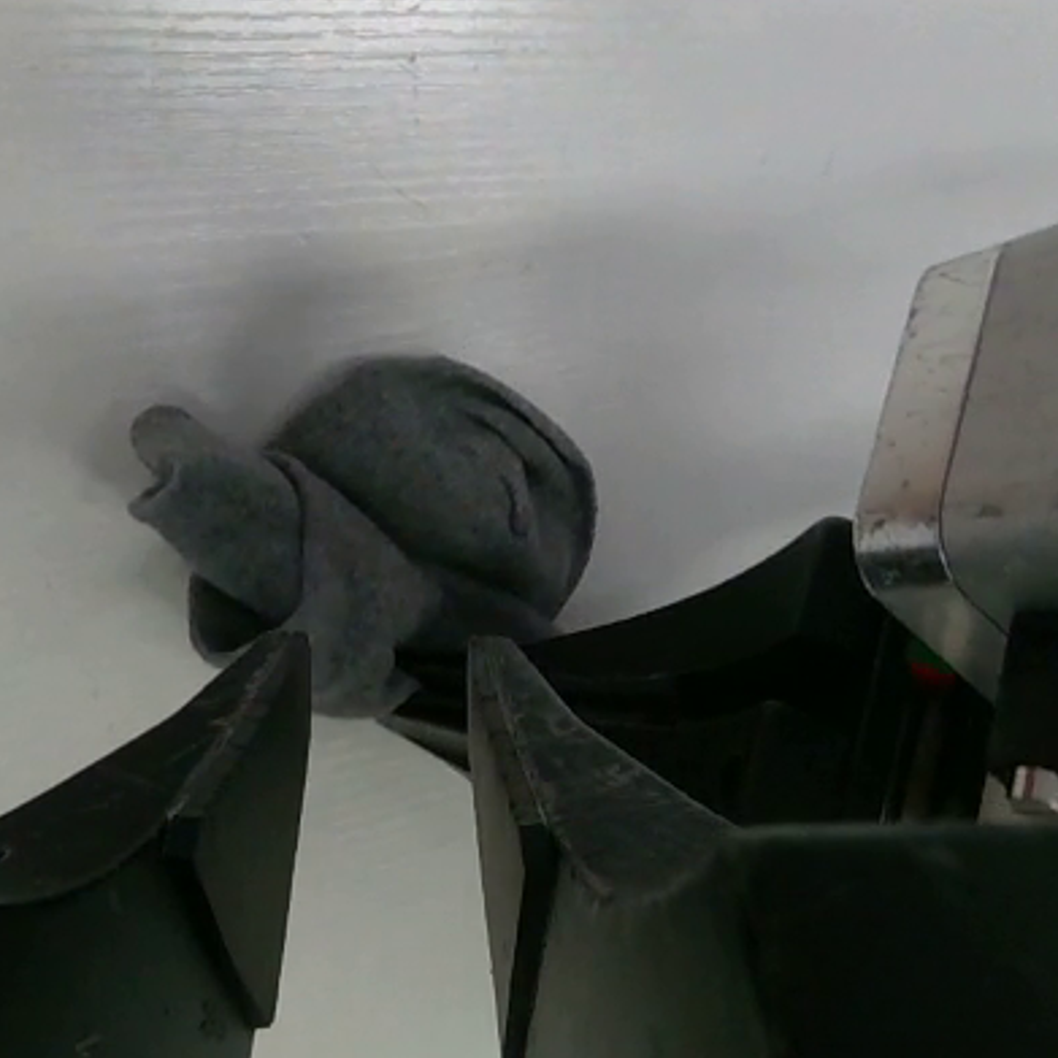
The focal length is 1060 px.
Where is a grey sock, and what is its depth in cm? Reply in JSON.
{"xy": [415, 510], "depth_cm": 21.6}
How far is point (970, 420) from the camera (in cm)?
10.2
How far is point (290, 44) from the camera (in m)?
0.19
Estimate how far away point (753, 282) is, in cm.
25.8
